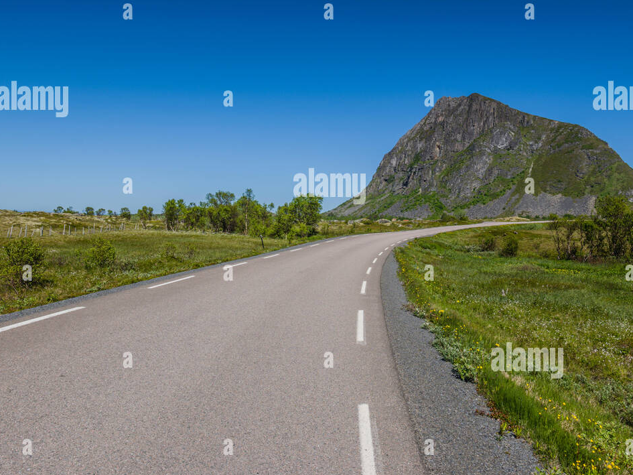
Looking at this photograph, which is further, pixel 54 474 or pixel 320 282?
pixel 320 282

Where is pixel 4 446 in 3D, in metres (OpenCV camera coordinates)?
(-2.80, 1.87, 3.55)

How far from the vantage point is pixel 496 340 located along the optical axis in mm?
7895

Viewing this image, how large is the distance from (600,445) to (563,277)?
1846 cm

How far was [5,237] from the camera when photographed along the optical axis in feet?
160

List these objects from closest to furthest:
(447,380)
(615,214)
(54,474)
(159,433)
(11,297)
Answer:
(54,474), (159,433), (447,380), (11,297), (615,214)

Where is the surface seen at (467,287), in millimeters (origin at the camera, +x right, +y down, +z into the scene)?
(6517, 2143, 15807)

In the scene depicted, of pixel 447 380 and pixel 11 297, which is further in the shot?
pixel 11 297

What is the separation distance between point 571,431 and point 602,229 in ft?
99.6

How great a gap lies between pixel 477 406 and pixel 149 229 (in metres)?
85.3

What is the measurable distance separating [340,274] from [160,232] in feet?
179

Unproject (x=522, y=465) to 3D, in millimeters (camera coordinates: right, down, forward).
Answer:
(1916, 2116, 3492)

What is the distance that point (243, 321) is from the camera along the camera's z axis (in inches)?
329

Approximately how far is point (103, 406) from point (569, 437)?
16.7ft

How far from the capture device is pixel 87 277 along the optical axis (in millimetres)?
15242

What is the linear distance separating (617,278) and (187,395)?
23175 mm

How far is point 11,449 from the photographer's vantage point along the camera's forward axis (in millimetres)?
3516

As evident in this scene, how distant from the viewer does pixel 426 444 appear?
3.74 metres

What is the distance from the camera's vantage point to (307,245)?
32.6 meters

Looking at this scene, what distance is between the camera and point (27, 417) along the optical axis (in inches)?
162

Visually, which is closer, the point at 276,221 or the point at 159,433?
the point at 159,433

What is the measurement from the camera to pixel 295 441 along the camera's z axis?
3.74 metres

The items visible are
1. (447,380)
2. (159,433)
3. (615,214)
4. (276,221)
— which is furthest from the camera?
(276,221)
